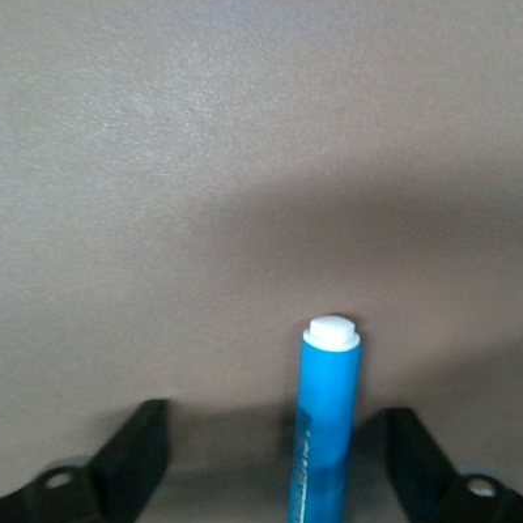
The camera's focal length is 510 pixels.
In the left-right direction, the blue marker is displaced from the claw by 0.013 meters right.
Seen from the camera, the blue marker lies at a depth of 0.138 meters.
